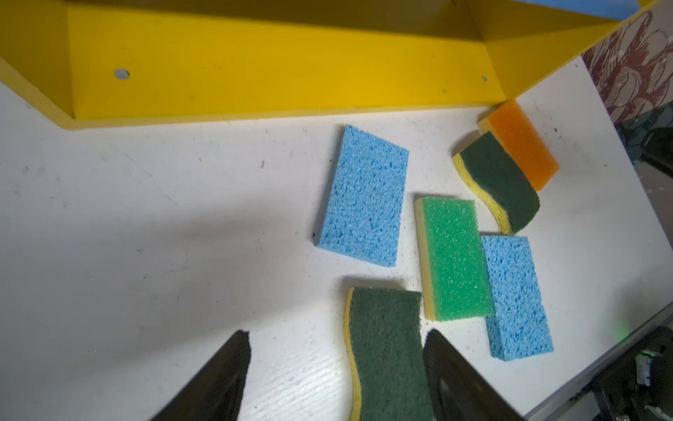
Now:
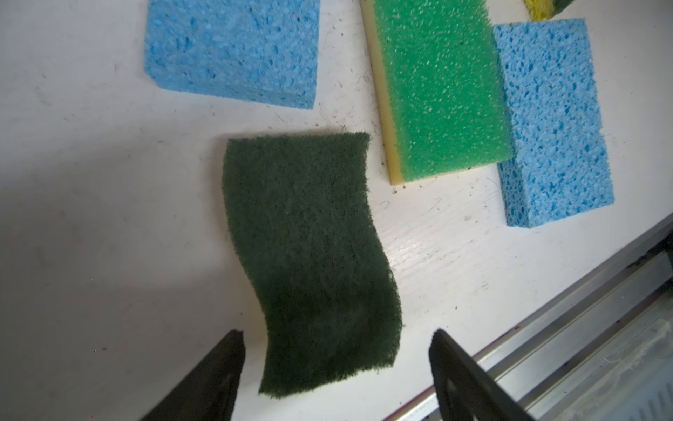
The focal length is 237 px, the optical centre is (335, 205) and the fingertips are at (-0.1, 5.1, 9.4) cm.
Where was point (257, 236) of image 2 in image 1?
[365, 346]
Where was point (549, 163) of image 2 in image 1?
[514, 319]
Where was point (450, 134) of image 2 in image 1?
[461, 297]
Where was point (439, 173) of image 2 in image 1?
[455, 319]
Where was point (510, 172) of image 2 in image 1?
[492, 321]
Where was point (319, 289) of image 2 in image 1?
[393, 385]
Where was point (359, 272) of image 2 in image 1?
[414, 377]
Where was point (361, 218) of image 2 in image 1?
[416, 342]
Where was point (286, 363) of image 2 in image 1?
out of view
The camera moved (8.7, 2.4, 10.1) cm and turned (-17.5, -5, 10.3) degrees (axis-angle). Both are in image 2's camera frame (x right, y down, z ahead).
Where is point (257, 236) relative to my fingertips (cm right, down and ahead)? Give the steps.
Match in image 1: (365, 346)
Lens distortion: small
Corrected for the turn = (365, 346) rotated by (17.5, 5, -10.3) degrees = (398, 254)
Shift in x = 398 - 257 = 141 px
Pixels from centre = 398 - 335 = 63 px
Depth = (focal length · move right - pixels from centre · move ahead) / shift = (237 · 8.7 - 63 · 10.1) / 141 = (2061.9 - 636.3) / 141 = 1425.6 / 141 = 10.1 cm
Right of the camera = (x - centre x) · depth / focal length = (257 - 335) · 10.1 / 237 = -3.3 cm
Down from the camera = (y - centre y) · depth / focal length = (236 - 205) · 10.1 / 237 = 1.3 cm
Offset = (right, down, depth) - fingertips = (-3.3, 1.3, 10.1) - (-0.1, 5.1, 9.4) = (-3.2, -3.8, 0.7) cm
If I closed now, would that point be between the fingertips? no
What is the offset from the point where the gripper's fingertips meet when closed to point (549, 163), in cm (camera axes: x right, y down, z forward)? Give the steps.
Match in image 1: (514, 319)
Lens distortion: small, but non-square pixels can throw off triangulation
Depth by eye ≈ 15.2 cm
Right of the camera ≈ 13.8 cm
Down from the camera ≈ -2.5 cm
Offset = (right, down, depth) - fingertips = (13.8, -2.5, 15.2) - (-0.1, 5.1, 9.4) = (13.9, -7.6, 5.8) cm
If I closed now, would that point be between the fingertips? no
